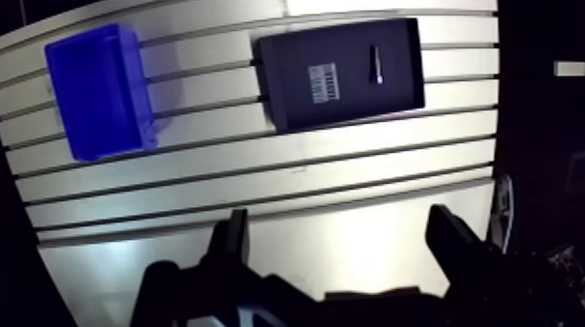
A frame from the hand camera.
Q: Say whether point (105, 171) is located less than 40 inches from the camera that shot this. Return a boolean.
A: True
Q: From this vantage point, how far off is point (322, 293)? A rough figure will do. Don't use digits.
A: Twenty-four inches
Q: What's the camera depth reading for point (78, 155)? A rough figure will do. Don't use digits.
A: Sixteen inches
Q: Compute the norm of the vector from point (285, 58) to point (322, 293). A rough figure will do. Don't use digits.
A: Fifteen inches
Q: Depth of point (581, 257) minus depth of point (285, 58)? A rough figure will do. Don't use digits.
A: Sixty-three inches
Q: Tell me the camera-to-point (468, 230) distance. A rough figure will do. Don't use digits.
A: Six inches
